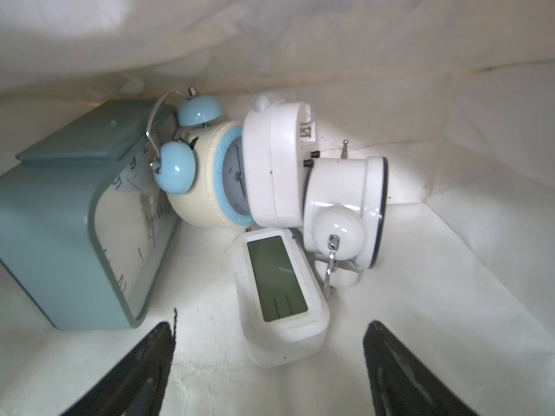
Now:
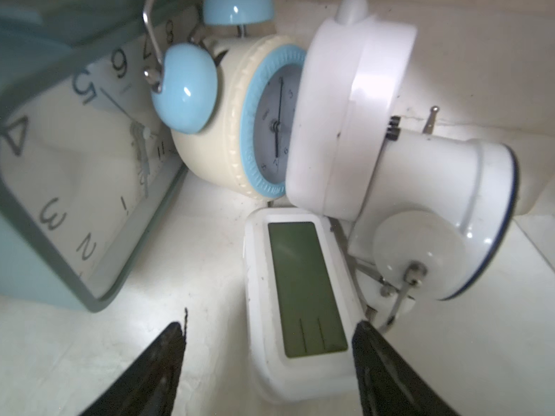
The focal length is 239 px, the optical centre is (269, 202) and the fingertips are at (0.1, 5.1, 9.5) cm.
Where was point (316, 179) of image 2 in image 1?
[267, 203]
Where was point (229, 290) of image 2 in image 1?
[227, 301]
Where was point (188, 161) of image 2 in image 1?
[182, 213]
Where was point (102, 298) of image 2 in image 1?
[138, 318]
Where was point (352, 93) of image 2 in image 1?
[271, 147]
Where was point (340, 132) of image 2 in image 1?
[271, 170]
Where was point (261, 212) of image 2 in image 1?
[240, 236]
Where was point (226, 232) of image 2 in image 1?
[218, 262]
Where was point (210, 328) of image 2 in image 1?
[217, 331]
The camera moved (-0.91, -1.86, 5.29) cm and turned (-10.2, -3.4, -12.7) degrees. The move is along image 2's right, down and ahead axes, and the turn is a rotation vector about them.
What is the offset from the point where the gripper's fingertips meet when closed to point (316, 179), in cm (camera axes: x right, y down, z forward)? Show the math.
Match in image 1: (267, 203)
Lens distortion: small
With the camera's turn undone = (267, 203) rotated by (10.2, 3.4, 12.7) degrees = (286, 161)
Parallax in x = 286 - 316 = -30 px
Pixels from centre = 286 - 269 = 17 px
Depth = (focal length * move right - pixels from centre * move ahead) / parallax = (239 * (-0.91) - 17 * 5.29) / (-30) = (-217.49 - 89.93) / (-30) = -307.42 / (-30) = 10.2 cm
Right of the camera = (x - centre x) * depth / focal length = (316 - 269) * 10.2 / 239 = 2.0 cm
Down from the camera = (y - centre y) * depth / focal length = (179 - 202) * 10.2 / 239 = -1.0 cm
From the fingertips = (right, down, depth) - fingertips = (2.0, -1.0, 10.2) - (0.1, 5.1, 9.5) = (1.9, -6.1, 0.7) cm
Between the fingers? no
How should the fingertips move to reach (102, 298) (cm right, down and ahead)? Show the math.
Match in image 1: (138, 318)
Lens distortion: small
With the camera's turn undone = (138, 318) rotated by (10.2, 3.4, 12.7) degrees = (147, 240)
Parallax in y = 240 - 298 = -58 px
Pixels from centre = 240 - 202 = 38 px
Depth = (focal length * move down - pixels from centre * move ahead) / parallax = (239 * (-1.86) - 38 * 5.29) / (-58) = (-444.54 - 201.02) / (-58) = -645.56 / (-58) = 11.1 cm
Right of the camera ≈ -7.8 cm
Down from the camera ≈ 4.2 cm
From the fingertips = (right, down, depth) - fingertips = (-7.8, 4.2, 11.1) - (0.1, 5.1, 9.5) = (-7.9, -0.9, 1.6) cm
Between the fingers? no
